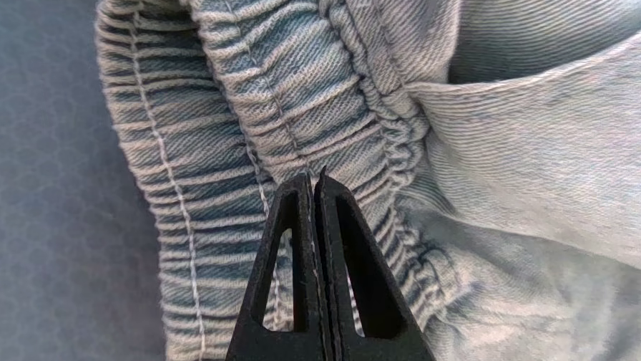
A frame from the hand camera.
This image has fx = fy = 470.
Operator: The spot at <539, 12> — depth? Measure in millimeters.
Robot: Roughly 119 millimetres.
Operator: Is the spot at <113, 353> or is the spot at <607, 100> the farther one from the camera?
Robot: The spot at <113, 353>.
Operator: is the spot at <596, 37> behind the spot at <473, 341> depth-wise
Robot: Nope.
